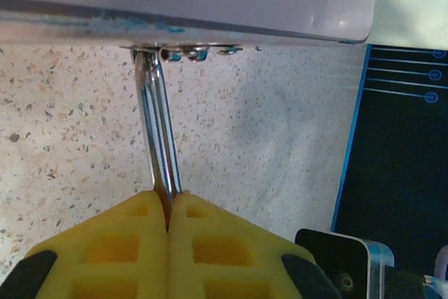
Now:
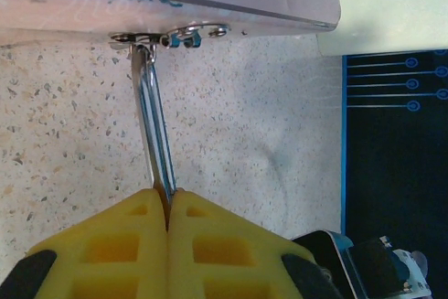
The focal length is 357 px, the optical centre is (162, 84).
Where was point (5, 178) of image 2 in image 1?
[40, 192]
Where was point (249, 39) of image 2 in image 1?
hidden
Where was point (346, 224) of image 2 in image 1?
[341, 202]
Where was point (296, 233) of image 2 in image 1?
[293, 215]
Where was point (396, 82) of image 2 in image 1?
[418, 71]
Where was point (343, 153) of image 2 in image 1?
[351, 134]
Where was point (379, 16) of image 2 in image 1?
[416, 11]
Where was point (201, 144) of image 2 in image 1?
[216, 142]
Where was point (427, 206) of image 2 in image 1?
[423, 195]
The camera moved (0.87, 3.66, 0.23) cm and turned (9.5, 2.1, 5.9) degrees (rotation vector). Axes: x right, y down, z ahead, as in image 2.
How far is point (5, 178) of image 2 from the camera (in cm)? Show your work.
Match in image 1: (40, 192)
Lens distortion: small
Corrected for the turn = (40, 192) rotated by (-9.5, -2.1, -5.9) degrees = (32, 277)
Parallax in y = 277 - 178 = 99 px
Pixels from centre = 277 - 84 = 193 px
Depth = (focal length * move down - pixels from centre * move ahead) / parallax = (357 * 3.66 - 193 * 0.23) / 99 = (1306.62 - 44.39) / 99 = 1262.23 / 99 = 12.7 cm
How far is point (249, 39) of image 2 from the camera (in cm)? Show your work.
Match in image 1: hidden, so can't triangulate
Depth by eye: about 29.5 cm
